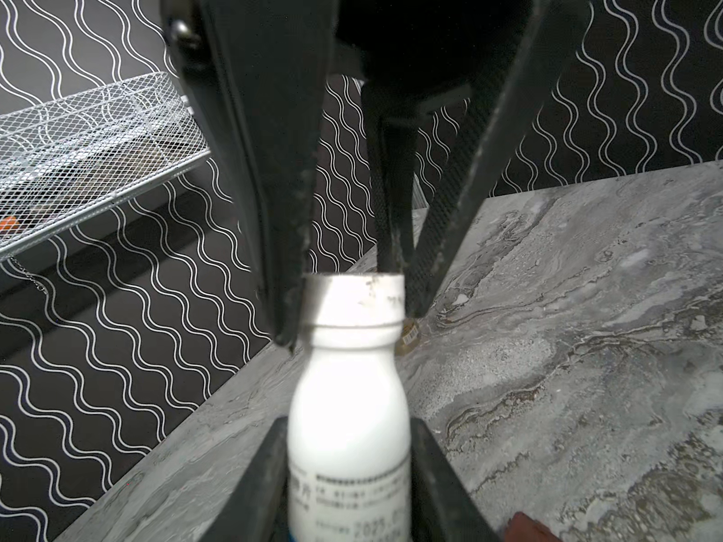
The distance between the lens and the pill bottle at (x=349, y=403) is 7 centimetres.
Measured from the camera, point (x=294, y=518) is 8 centimetres away.
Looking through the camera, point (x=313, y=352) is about 8 centimetres away.
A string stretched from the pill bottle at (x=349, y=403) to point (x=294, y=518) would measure 3 centimetres.
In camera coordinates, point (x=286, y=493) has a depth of 8 centimetres.
